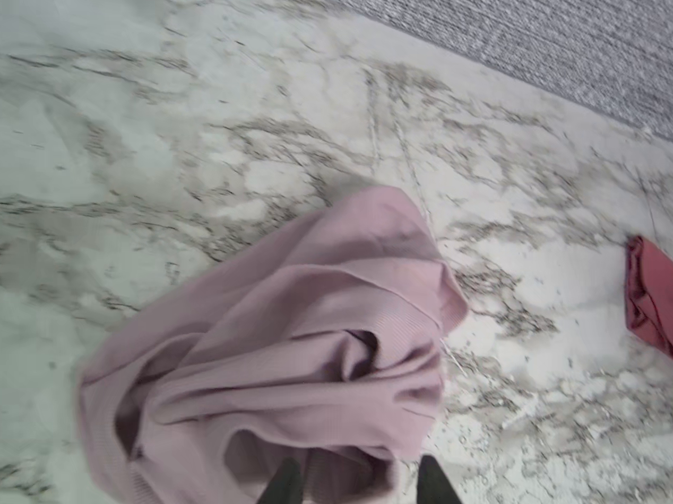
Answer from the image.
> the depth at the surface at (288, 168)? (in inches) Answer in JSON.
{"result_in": 12.7}
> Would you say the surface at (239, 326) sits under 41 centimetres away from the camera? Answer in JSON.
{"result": true}
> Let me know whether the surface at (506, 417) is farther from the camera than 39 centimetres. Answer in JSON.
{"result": false}
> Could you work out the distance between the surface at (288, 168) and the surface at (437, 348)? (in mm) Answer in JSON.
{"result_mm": 197}
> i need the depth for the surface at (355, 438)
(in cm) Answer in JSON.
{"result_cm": 18.3}
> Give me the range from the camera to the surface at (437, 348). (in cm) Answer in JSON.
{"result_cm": 20.5}
